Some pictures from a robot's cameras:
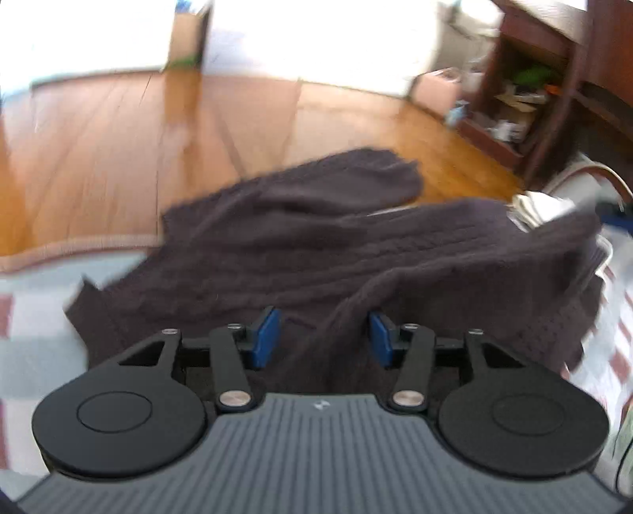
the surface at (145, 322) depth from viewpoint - 21 centimetres
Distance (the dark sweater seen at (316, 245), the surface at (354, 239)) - 5 centimetres
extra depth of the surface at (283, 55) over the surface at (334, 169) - 57 centimetres
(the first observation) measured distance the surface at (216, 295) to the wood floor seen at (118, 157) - 38 centimetres
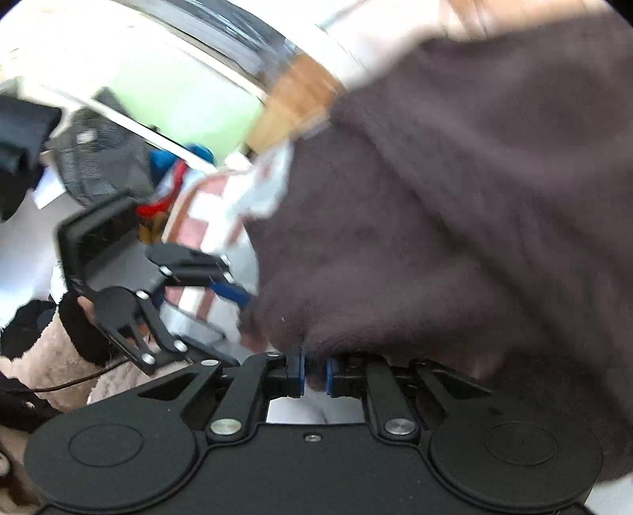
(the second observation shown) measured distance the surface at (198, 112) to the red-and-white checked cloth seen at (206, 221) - 55 centimetres
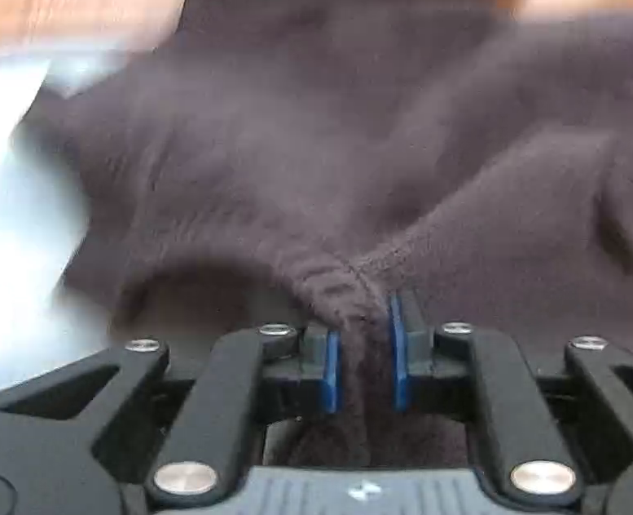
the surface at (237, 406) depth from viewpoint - 8 centimetres
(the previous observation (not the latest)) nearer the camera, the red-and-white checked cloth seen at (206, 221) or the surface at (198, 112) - the red-and-white checked cloth seen at (206, 221)
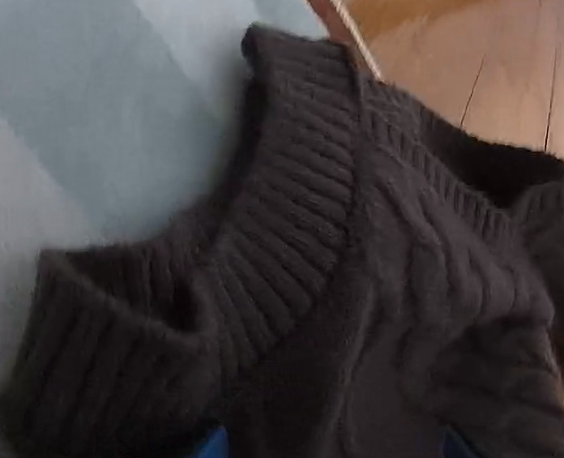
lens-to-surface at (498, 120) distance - 48 centimetres
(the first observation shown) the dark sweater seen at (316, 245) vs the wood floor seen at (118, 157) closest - the dark sweater
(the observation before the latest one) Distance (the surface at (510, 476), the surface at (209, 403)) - 4 centimetres
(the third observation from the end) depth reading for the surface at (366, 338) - 10 centimetres
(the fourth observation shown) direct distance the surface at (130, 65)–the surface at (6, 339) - 9 centimetres
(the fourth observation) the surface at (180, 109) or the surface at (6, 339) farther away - the surface at (180, 109)
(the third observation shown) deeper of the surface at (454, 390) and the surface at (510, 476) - the surface at (454, 390)
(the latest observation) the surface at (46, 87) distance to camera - 16 centimetres
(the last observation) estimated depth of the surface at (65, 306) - 12 centimetres
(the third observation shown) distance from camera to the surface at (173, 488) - 7 centimetres
